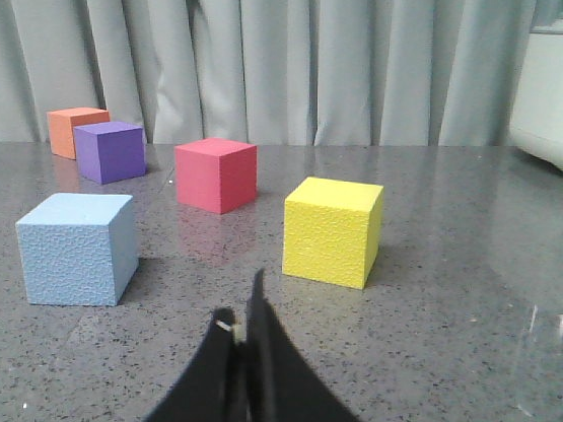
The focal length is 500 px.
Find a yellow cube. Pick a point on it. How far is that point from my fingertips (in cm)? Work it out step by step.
Where the fingertips would meet: pixel (248, 344), depth: about 11.7 cm
Yellow cube: pixel (332, 223), depth: about 34.5 cm
Forward = object depth - fingertip depth = 34.5 - 11.7 = 22.8 cm
Right of the fingertips: about 6.4 cm
Down from the fingertips: about -2.1 cm
Total distance = sqrt(forward^2 + right^2 + down^2) = sqrt(22.8^2 + 6.4^2 + (-2.1)^2) = 23.8 cm
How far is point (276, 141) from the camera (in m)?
0.784
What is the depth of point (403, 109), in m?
0.745
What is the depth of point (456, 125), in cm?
74.7
